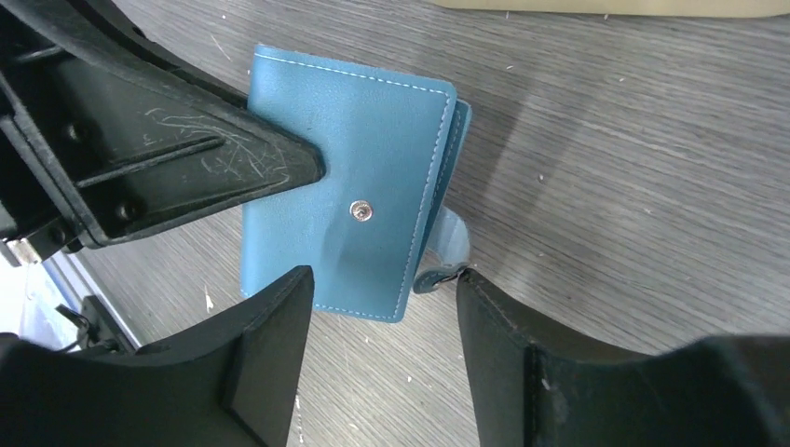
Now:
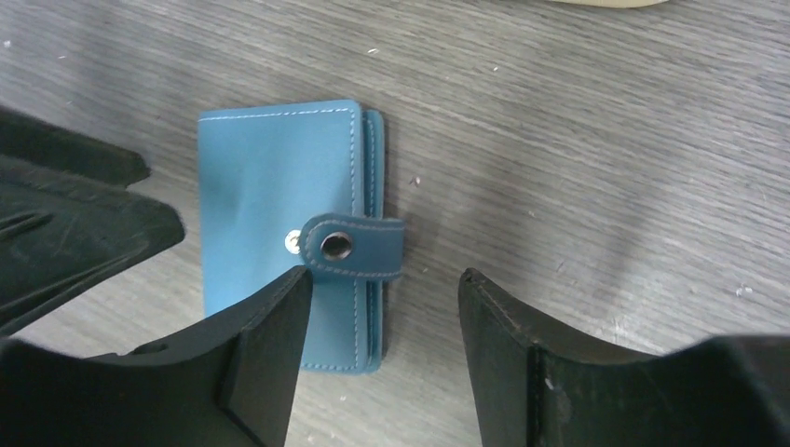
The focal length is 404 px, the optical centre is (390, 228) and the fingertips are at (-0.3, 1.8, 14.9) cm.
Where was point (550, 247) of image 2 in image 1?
[664, 243]
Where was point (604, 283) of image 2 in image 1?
[722, 282]
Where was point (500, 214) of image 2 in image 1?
[615, 209]
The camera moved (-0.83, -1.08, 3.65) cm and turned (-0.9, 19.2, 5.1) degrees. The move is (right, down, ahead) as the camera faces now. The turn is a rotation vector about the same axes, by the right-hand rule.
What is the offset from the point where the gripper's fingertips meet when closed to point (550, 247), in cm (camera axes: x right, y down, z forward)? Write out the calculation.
Same point in image 1: (664, 243)
Lens distortion: small
With the camera's turn undone = (664, 243) rotated by (0.9, -19.2, -5.1) degrees = (498, 219)
Parallax in x = 498 - 550 = -52 px
Pixels from centre = 498 - 390 = 108 px
Depth = (focal length * move right - pixels from centre * move ahead) / parallax = (404 * (-0.83) - 108 * 3.65) / (-52) = (-335.32 - 394.2) / (-52) = -729.52 / (-52) = 14.0 cm
Right of the camera = (x - centre x) * depth / focal length = (550 - 390) * 14.0 / 404 = 5.5 cm
Down from the camera = (y - centre y) * depth / focal length = (247 - 228) * 14.0 / 404 = 0.7 cm
From the fingertips = (right, down, depth) - fingertips = (5.5, 0.7, 14.0) - (-0.3, 1.8, 14.9) = (5.8, -1.1, -0.9) cm
Between the fingers? no
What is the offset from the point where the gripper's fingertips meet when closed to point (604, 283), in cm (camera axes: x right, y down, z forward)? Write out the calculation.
Same point in image 1: (722, 282)
Lens distortion: small
With the camera's turn undone = (722, 282) rotated by (0.9, -19.2, -5.1) degrees = (541, 247)
Parallax in x = 541 - 604 = -63 px
Pixels from centre = 541 - 390 = 151 px
Depth = (focal length * move right - pixels from centre * move ahead) / parallax = (404 * (-0.83) - 151 * 3.65) / (-63) = (-335.32 - 551.15) / (-63) = -886.47 / (-63) = 14.1 cm
Right of the camera = (x - centre x) * depth / focal length = (604 - 390) * 14.1 / 404 = 7.5 cm
Down from the camera = (y - centre y) * depth / focal length = (283 - 228) * 14.1 / 404 = 1.9 cm
From the fingertips = (right, down, depth) - fingertips = (7.5, 1.9, 14.1) - (-0.3, 1.8, 14.9) = (7.8, 0.1, -0.8) cm
Between the fingers? no
